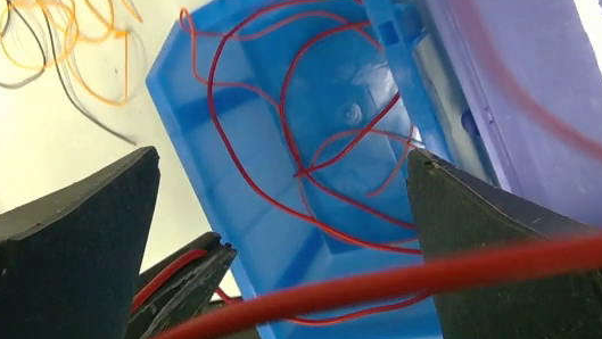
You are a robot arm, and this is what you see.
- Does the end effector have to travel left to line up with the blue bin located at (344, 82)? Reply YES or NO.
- NO
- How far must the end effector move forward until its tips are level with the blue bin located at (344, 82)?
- The blue bin located at (344, 82) is 14.6 centimetres ahead.
